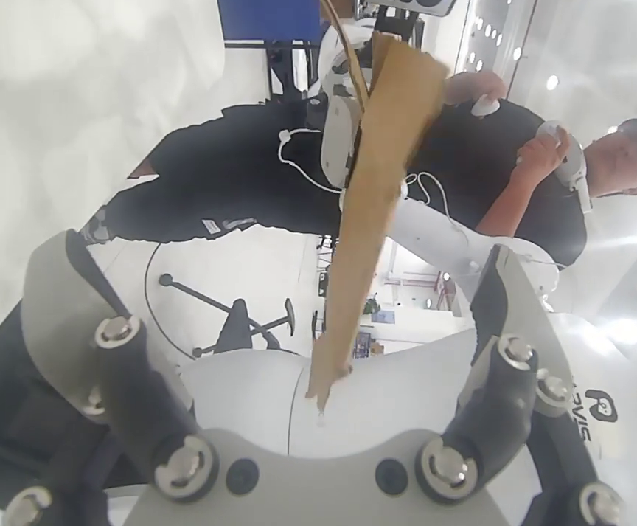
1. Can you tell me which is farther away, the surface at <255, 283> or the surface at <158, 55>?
the surface at <255, 283>
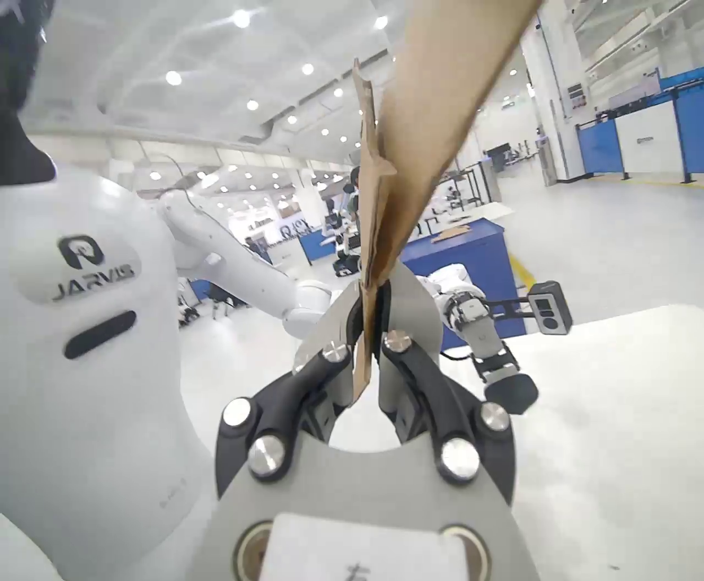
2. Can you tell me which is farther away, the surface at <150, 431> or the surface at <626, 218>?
the surface at <626, 218>
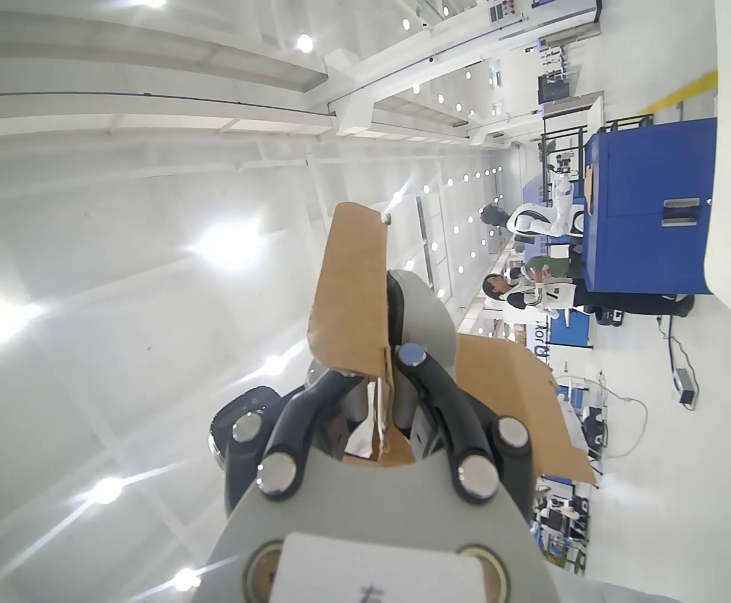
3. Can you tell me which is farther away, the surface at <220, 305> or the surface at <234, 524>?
the surface at <220, 305>
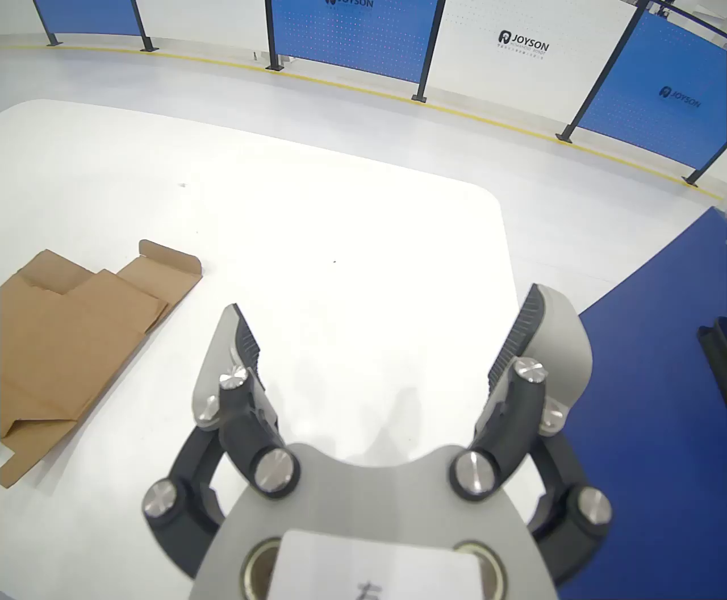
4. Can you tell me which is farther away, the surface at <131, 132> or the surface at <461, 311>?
the surface at <131, 132>
